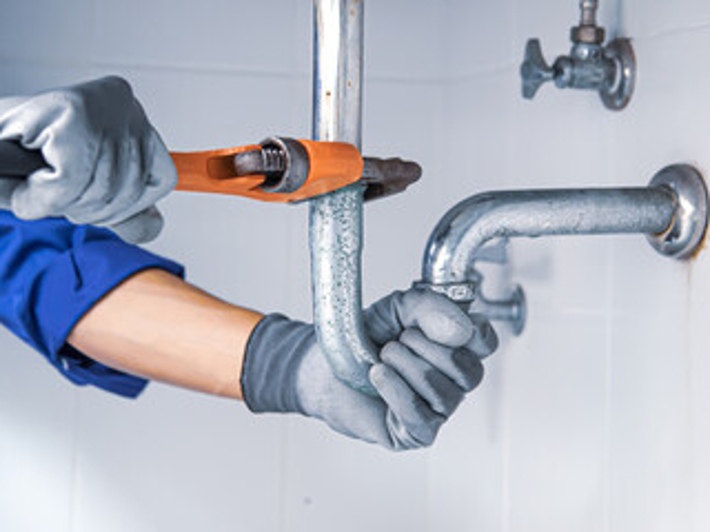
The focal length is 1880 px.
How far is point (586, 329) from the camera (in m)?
1.58
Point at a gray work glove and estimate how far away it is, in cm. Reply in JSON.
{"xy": [65, 138], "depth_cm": 95.6}
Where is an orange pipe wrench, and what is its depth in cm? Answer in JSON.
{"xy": [194, 167], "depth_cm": 104.0}
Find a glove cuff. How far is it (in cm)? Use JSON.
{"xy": [276, 364], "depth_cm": 136.1}
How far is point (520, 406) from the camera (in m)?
1.76
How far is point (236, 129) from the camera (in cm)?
182.7
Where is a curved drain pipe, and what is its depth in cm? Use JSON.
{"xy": [566, 216], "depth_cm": 128.0}
